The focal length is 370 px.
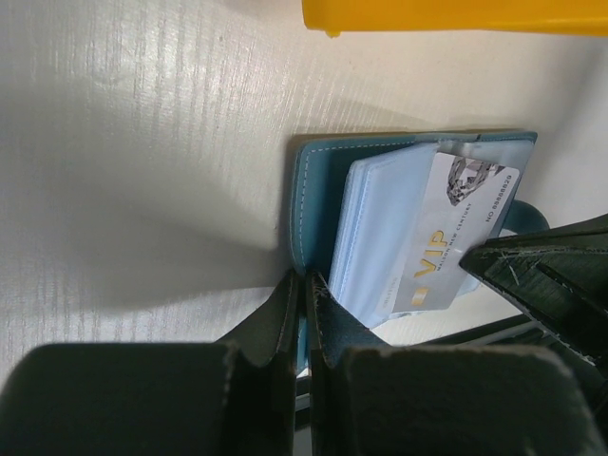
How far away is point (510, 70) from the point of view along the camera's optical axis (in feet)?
0.558

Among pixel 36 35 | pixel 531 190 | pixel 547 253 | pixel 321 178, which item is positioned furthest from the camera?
pixel 531 190

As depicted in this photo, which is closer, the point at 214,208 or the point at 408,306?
the point at 214,208

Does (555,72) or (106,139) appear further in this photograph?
(555,72)

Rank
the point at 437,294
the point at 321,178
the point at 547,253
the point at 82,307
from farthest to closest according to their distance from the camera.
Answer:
the point at 437,294, the point at 547,253, the point at 321,178, the point at 82,307

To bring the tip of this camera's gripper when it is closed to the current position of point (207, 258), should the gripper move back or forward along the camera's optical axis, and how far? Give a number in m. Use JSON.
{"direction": "back", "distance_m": 0.026}

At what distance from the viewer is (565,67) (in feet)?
0.642

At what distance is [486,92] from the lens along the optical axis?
0.550 feet

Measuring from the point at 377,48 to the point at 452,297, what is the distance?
144 millimetres

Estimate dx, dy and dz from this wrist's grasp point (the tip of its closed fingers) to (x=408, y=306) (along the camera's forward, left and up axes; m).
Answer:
(0.041, -0.053, -0.020)

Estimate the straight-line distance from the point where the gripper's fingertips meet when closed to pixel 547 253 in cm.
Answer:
12.3

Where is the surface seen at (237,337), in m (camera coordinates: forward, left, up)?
(0.081, 0.015, -0.023)

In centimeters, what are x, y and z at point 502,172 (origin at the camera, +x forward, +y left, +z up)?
(18.2, -9.6, 3.0)

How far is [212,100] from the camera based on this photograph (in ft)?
0.333

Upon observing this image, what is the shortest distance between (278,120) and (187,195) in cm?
3.6

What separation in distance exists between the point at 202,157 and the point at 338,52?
54 millimetres

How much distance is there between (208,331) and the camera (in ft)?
0.454

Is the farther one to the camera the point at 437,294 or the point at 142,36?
the point at 437,294

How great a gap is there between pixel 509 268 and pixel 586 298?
37mm

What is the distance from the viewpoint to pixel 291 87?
11.3cm

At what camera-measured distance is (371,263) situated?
15.2 cm

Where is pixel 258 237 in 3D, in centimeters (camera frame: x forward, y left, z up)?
(13.2, 1.7, -0.1)

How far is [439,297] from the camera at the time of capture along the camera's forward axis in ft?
0.667

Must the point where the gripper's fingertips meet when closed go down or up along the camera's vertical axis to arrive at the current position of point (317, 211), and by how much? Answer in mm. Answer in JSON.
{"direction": "up", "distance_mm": 25}

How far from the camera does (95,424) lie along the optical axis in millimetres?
29

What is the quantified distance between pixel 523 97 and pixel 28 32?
0.201m
